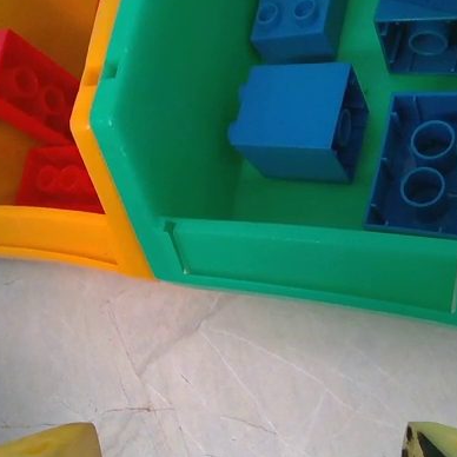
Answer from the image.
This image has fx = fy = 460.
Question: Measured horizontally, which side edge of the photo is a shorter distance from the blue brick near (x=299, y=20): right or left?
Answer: right

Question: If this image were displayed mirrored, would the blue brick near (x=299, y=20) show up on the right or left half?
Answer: left

